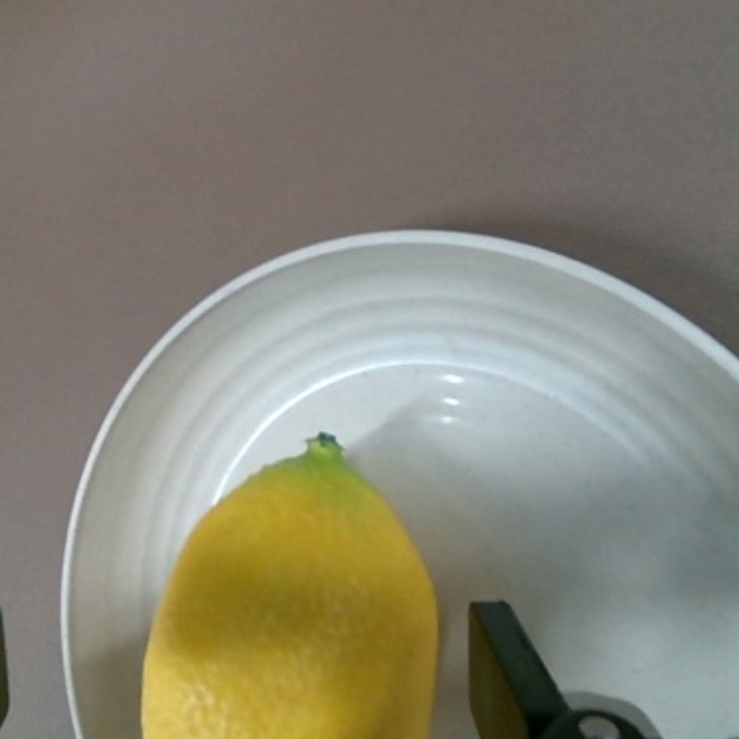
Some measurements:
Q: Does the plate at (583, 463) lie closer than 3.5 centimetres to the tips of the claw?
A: no
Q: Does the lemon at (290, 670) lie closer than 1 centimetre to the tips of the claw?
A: no
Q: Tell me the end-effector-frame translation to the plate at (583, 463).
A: 7.5 centimetres right, 2.9 centimetres up, 1.2 centimetres forward
